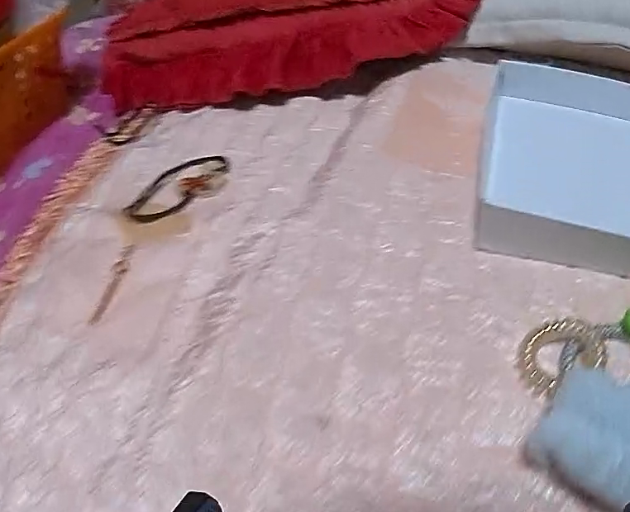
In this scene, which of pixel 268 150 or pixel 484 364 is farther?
pixel 268 150

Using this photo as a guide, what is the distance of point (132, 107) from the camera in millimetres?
466

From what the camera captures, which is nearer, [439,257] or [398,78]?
[439,257]

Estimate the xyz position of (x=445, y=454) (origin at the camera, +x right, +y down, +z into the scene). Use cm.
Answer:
(5.0, 7.8, 18.4)

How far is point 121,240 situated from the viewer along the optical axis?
1.043ft

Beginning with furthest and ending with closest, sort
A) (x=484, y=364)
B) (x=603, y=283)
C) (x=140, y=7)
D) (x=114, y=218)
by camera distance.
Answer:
(x=140, y=7) > (x=114, y=218) > (x=603, y=283) > (x=484, y=364)

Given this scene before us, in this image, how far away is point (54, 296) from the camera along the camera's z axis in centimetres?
29.2

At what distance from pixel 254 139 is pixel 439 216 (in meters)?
0.164

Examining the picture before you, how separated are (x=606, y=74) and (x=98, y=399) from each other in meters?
0.516

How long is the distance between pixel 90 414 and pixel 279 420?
9.8cm

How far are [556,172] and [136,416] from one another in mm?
291

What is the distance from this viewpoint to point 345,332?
236 mm

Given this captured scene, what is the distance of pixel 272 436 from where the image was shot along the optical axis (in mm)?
202

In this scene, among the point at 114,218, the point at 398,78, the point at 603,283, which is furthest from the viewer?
the point at 398,78

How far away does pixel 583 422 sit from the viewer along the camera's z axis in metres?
0.151

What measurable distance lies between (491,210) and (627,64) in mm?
321

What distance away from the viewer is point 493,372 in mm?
208

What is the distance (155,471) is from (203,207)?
17.6 cm

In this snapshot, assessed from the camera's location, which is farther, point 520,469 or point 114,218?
point 114,218

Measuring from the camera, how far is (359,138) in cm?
35.4

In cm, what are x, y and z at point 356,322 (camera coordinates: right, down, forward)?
(2.0, 3.1, 23.9)

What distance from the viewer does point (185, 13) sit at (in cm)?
42.8

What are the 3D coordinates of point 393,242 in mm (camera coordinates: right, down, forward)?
(42, -8, 275)
